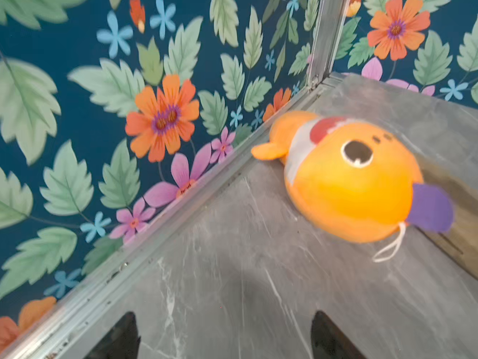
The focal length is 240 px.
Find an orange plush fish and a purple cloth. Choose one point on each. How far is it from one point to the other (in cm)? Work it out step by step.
Orange plush fish: pixel (358, 189), depth ≈ 18.9 cm
Purple cloth: pixel (430, 215), depth ≈ 18.1 cm
Offset in the image plane ≈ 5.3 cm
Depth offset = 18.9 − 18.1 = 0.8 cm
Distance = √(offset in the image plane² + depth offset²) = √(5.3² + 0.8²) = 5.4 cm
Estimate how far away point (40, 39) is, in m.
0.163
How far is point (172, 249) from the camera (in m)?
0.263
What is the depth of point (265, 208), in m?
0.288
